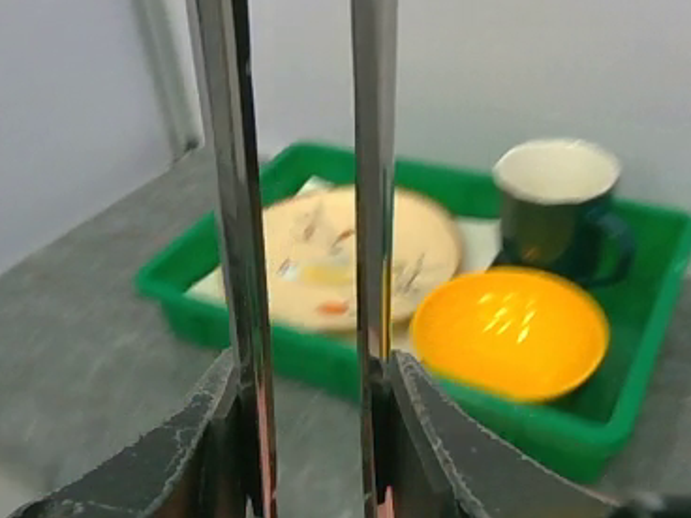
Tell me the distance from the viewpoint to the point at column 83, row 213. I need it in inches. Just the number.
33.3
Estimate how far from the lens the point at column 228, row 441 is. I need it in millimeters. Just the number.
101
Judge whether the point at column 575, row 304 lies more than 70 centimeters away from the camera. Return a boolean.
False
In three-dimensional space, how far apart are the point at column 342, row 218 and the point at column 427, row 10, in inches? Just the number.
7.7
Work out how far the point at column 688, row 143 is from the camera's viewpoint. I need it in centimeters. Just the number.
57.1
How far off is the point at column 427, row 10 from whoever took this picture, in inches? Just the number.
25.2
